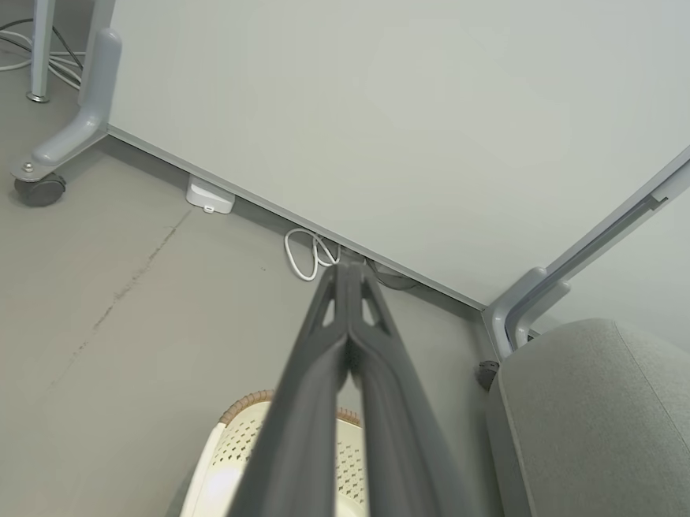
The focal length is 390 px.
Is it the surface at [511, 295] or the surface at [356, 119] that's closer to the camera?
surface at [356, 119]
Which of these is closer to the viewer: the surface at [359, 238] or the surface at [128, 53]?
surface at [128, 53]
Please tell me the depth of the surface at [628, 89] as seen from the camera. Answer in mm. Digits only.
606
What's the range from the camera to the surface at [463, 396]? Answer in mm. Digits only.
799
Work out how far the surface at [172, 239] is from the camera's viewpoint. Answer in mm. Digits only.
700
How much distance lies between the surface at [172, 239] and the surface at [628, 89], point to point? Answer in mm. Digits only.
828
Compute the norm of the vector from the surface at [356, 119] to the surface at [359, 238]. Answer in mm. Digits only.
262
